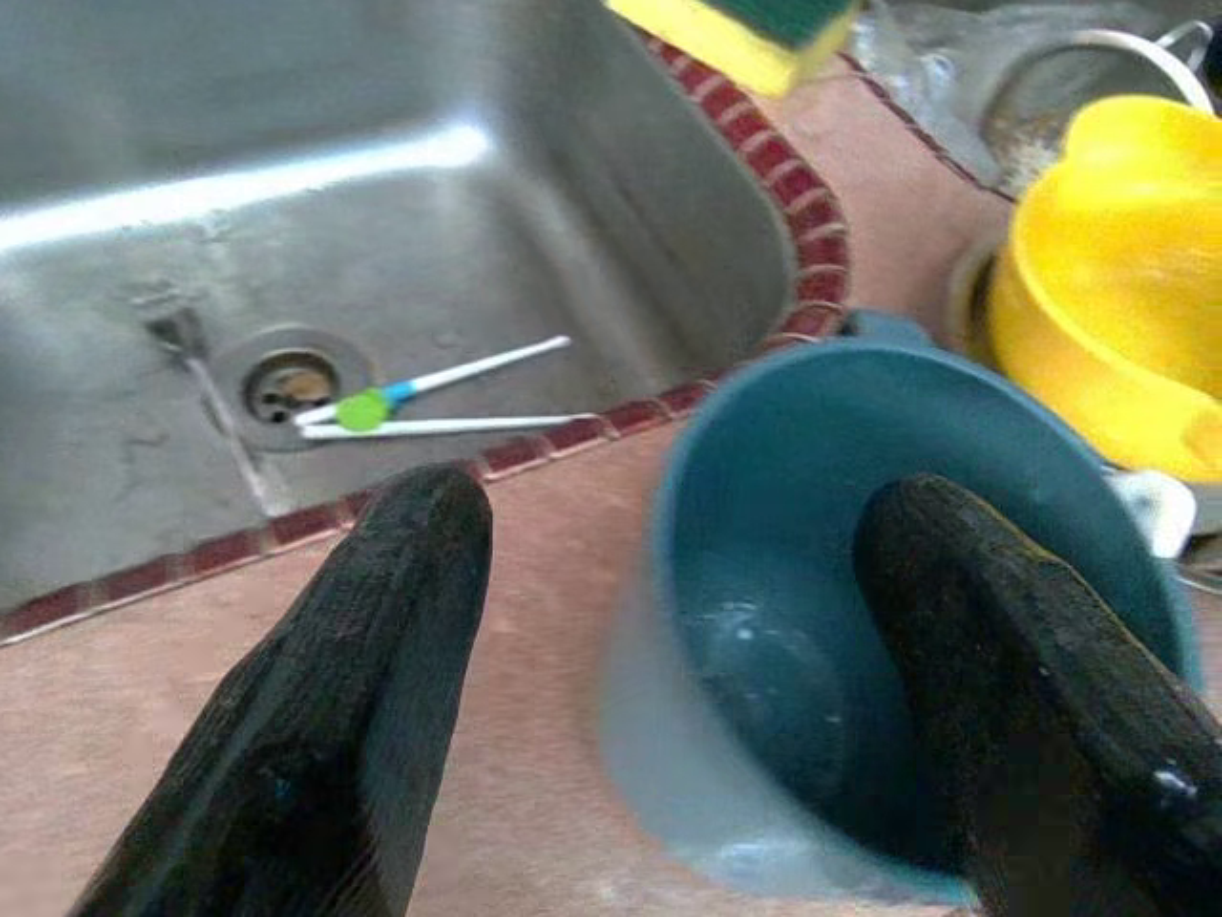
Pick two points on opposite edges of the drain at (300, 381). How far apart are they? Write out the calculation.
True size ~ 7.3 cm
Endpoints: (235, 414), (360, 352)
Size in the image = sqrt((360 - 235)**2 + (414 - 352)**2) = 140 px
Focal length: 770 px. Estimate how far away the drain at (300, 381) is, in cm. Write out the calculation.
Distance from the camera = focal length * true size / size in the image = 770 * 7.3 / 140 = 40.1 cm
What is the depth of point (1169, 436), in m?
0.188
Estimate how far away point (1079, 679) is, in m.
0.062
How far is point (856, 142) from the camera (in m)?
0.329
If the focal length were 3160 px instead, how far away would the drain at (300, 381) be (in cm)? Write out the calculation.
Distance from the camera = focal length * true size / size in the image = 3160 * 7.3 / 140 = 164.8 cm
